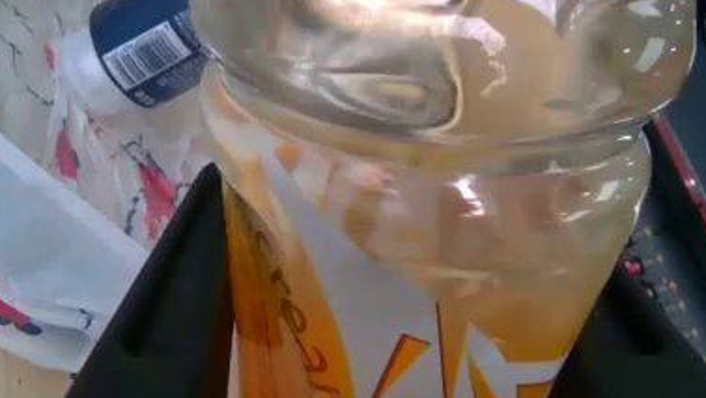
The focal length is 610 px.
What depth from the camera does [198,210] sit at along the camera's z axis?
0.104m

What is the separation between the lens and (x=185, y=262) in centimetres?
9.3

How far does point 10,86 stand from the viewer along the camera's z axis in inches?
10.28

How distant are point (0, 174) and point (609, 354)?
18.6 cm

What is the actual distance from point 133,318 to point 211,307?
1.1 cm

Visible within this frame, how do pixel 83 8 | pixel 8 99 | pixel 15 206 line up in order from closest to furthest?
pixel 15 206 < pixel 8 99 < pixel 83 8

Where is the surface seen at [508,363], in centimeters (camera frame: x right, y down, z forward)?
(2.0, 2.1, 8.0)

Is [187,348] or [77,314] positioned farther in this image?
[77,314]

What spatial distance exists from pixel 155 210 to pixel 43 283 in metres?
0.143

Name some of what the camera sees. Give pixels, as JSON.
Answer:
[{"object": "bottle", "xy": [434, 180]}]

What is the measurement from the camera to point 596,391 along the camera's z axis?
0.076m

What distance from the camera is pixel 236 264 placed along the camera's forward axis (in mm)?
92

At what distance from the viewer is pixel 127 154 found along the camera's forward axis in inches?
13.36

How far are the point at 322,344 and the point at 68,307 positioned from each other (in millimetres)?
168

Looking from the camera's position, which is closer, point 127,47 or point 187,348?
point 187,348

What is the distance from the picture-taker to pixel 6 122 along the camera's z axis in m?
0.251

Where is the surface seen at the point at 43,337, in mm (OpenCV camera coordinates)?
(-108, 48, 211)

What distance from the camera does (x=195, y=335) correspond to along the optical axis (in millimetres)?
80
